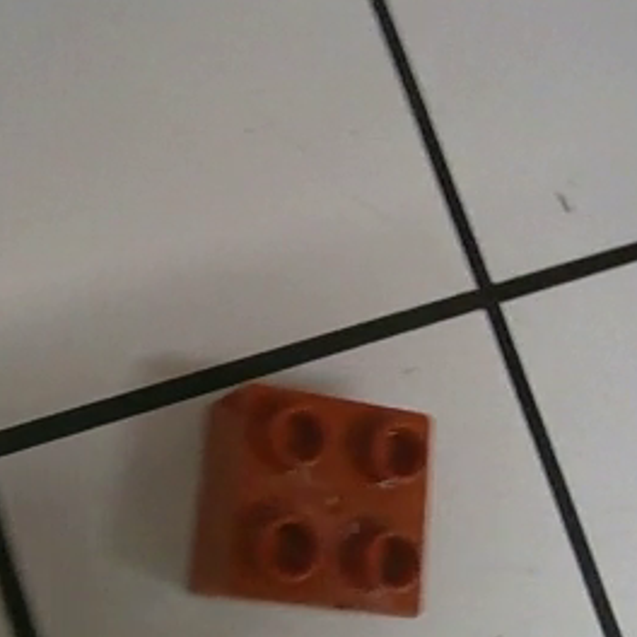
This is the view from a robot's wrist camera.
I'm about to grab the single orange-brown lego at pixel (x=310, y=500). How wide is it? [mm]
roughly 35 millimeters
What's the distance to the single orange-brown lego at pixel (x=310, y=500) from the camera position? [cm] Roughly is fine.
Estimated at 14 centimeters.
